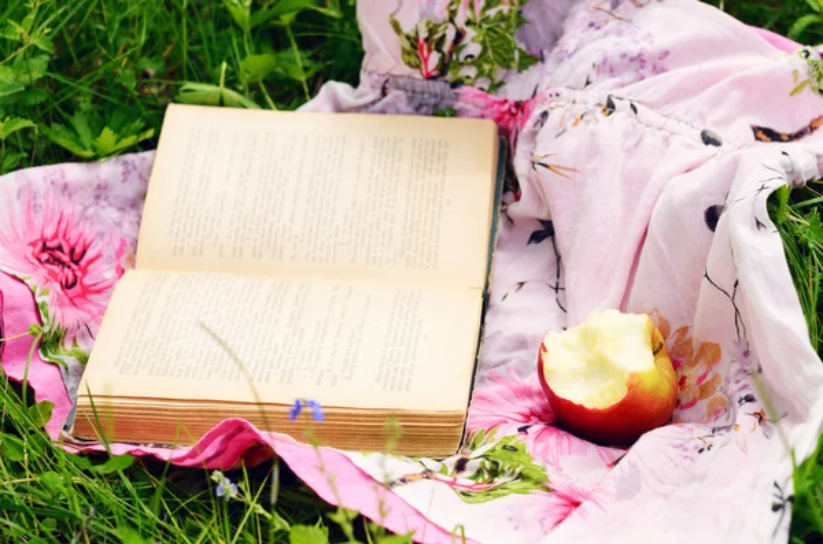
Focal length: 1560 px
Q: The open book: how wide (cm)?
A: 20.1 centimeters
Q: I'm curious how wide the bitten apple at (x=609, y=377) is. (in cm)
A: 7.0 centimeters
Q: Which sits further from the lens, the green leaf at (x=213, y=96) or the bitten apple at (x=609, y=377)?
A: The green leaf
Q: I need the length of the green leaf at (x=213, y=96). (in cm)
A: 5.0 centimeters
Q: Determine the length of the book page at (x=287, y=341). (in cm)
A: 19.6 centimeters
